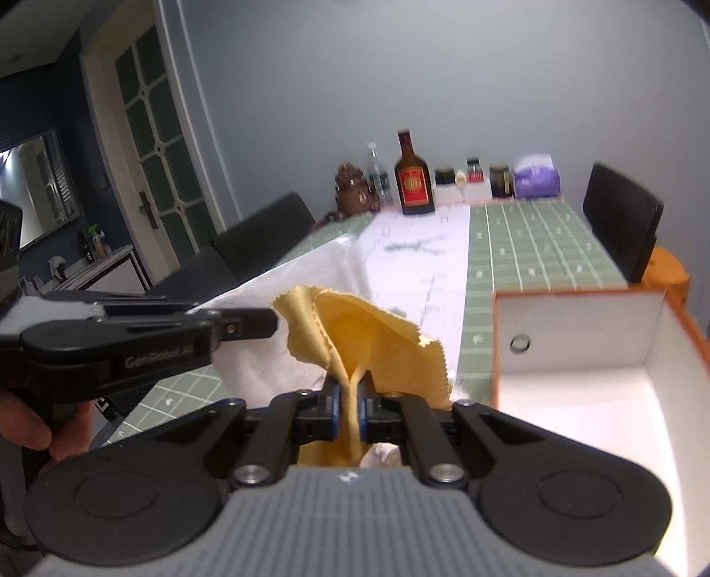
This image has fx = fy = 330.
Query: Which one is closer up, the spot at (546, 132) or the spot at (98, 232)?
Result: The spot at (546, 132).
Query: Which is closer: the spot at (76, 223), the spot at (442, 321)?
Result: The spot at (442, 321).
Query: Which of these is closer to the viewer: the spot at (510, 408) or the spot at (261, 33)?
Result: The spot at (510, 408).
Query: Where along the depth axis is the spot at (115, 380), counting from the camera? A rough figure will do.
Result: Around 0.10 m.
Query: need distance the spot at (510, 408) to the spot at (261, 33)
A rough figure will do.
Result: Around 1.34 m.
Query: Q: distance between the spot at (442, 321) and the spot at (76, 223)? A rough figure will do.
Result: Around 2.46 m.
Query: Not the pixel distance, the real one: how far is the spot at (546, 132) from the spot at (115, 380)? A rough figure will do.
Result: Around 1.15 m.
